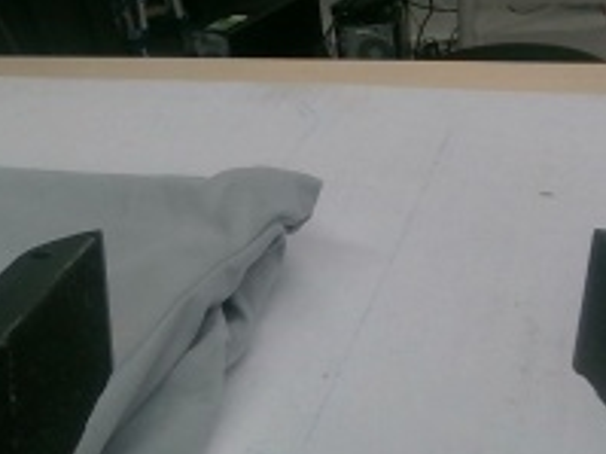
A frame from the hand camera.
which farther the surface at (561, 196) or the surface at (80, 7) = The surface at (80, 7)
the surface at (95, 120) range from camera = 406mm
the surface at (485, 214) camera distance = 267mm
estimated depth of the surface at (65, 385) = 82mm
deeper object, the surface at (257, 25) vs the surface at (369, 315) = The surface at (257, 25)
